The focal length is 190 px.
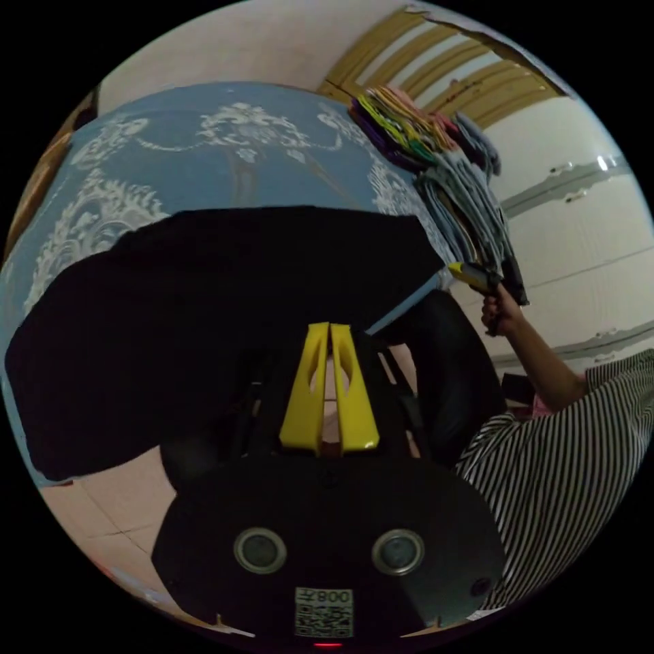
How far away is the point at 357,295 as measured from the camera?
0.37 meters

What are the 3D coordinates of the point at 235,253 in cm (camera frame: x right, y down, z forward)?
(-14.8, -12.2, 25.9)

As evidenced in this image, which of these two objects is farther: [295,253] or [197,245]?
[295,253]

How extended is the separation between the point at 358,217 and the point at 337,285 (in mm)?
219

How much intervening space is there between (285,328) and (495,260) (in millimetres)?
843

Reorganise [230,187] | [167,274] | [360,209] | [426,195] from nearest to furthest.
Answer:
[167,274]
[230,187]
[360,209]
[426,195]

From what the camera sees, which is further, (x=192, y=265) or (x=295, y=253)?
(x=295, y=253)

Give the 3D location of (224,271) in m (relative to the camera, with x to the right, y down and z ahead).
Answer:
(-0.158, -0.090, 0.249)

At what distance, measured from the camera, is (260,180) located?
31.3 centimetres

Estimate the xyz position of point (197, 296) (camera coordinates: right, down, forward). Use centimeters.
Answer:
(-18.7, -5.1, 22.7)

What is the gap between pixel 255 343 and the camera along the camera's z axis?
0.852 feet

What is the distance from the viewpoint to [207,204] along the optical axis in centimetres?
25.6

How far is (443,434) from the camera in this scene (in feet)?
1.12

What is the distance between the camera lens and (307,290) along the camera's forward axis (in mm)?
316

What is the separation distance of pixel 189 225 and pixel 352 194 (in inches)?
16.05

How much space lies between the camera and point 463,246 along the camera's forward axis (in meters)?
0.64

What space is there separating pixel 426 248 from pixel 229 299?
594 mm

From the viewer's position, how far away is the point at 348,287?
1.180ft

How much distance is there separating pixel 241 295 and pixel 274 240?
0.11m

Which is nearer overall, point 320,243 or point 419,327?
point 320,243

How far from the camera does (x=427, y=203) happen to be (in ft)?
2.12

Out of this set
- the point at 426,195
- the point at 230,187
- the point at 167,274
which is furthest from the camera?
the point at 426,195

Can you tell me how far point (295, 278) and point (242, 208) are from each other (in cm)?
16.5
